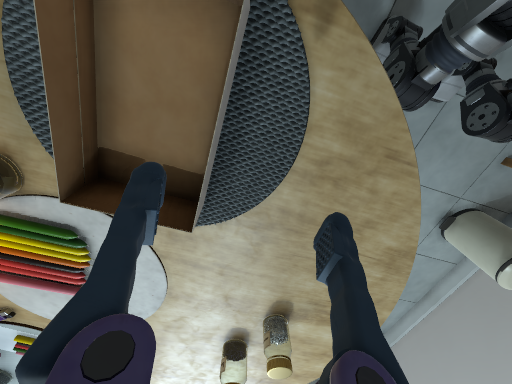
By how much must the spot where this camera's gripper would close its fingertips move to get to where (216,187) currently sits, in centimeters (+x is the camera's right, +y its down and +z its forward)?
(-5.3, -1.6, 17.9)

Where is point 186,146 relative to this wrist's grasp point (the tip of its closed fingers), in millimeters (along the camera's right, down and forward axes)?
(-87, -70, 147)

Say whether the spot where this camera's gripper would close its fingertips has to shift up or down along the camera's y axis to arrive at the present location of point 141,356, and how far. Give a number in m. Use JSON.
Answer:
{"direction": "down", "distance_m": 0.026}

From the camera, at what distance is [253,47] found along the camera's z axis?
9.23 inches

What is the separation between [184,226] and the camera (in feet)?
0.883

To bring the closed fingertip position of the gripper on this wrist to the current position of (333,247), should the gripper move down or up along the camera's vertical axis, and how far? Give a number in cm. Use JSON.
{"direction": "down", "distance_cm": 1.8}

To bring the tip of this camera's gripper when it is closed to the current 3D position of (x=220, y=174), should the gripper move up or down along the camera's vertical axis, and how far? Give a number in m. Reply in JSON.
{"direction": "up", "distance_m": 0.035}

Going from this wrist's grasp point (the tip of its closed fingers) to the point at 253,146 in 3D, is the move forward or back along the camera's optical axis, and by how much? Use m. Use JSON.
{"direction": "forward", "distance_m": 0.150}

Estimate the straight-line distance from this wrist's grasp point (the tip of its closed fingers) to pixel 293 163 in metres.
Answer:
0.181

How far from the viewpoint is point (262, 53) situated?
23.8 cm

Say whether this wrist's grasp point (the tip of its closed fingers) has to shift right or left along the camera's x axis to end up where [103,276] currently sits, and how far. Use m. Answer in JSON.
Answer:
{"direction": "left", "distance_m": 0.038}

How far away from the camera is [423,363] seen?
1506 mm

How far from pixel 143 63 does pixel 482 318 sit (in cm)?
201.3

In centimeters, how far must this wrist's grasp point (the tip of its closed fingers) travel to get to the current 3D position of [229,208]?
20.2

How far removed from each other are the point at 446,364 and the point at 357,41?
80.78 inches

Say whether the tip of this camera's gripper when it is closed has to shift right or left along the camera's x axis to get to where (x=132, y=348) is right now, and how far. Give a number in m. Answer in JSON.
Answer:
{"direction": "left", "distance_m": 0.021}

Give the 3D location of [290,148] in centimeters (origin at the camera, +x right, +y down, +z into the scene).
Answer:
(4.7, -5.9, 28.9)

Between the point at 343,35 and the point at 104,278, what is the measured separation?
29.7cm

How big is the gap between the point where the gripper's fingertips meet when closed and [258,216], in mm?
212

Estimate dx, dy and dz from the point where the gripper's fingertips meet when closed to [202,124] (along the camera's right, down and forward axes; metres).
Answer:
(-0.062, -0.095, 0.134)
